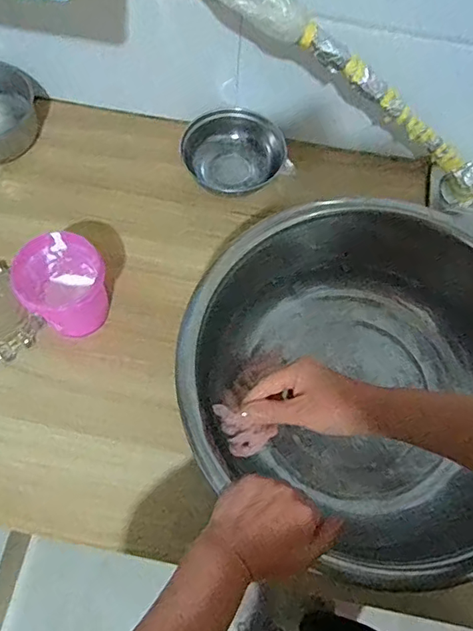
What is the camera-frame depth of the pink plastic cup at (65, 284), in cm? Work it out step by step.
Edges: (63, 231), (63, 336)
True span across the line of sight ≈ 12.2 cm
Span in the image = 336 - 231 = 105 px
Focal length ≈ 500 px
Distance = focal length * true span / span in the image = 500 * 12.2 / 105 = 58.1 cm
